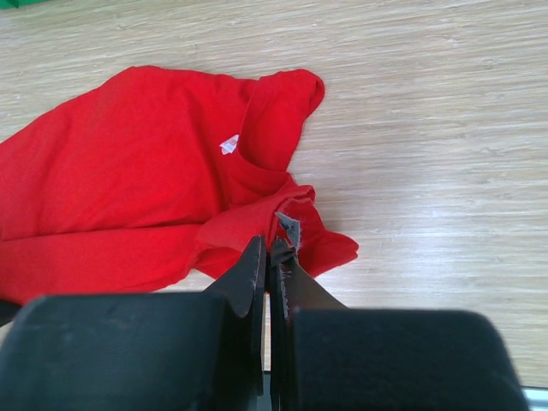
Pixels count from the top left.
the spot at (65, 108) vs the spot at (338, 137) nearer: The spot at (338, 137)
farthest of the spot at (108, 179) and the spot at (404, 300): The spot at (108, 179)
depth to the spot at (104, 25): 17.8 inches
